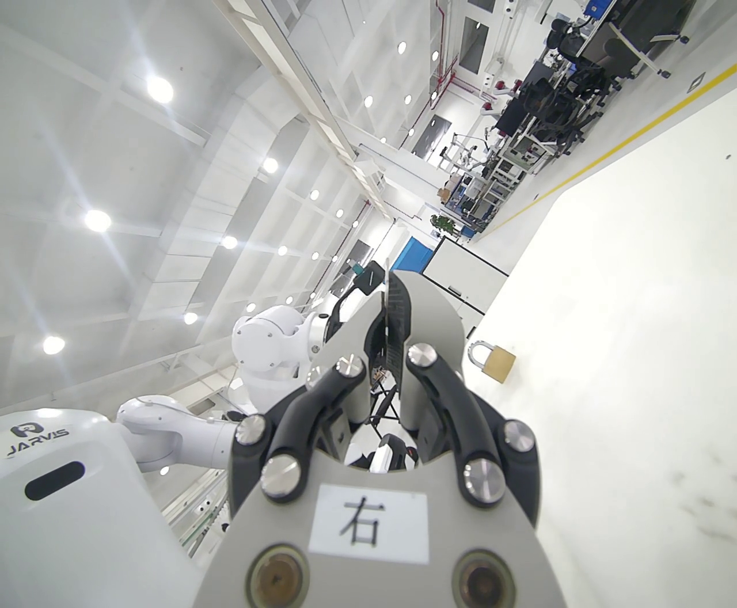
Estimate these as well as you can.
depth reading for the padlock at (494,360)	439 mm
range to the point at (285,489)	60 mm
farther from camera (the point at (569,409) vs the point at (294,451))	The point at (569,409)
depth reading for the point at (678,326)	206 mm
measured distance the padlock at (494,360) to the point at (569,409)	167 mm
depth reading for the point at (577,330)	325 mm
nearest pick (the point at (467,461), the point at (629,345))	The point at (467,461)
